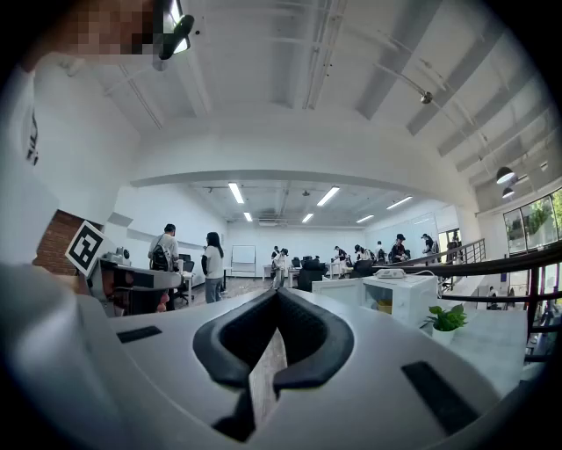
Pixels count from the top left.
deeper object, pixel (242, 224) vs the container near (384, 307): pixel (242, 224)
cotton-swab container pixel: can't see any cotton-swab container
